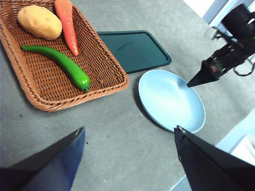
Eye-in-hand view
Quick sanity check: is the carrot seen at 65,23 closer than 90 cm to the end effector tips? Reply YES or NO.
YES
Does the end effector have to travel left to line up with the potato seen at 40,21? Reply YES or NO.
YES
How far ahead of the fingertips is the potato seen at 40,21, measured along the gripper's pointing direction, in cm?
30.3 cm
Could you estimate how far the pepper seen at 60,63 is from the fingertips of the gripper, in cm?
30.2 cm
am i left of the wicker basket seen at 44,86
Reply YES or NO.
NO
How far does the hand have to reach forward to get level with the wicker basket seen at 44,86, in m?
0.223 m
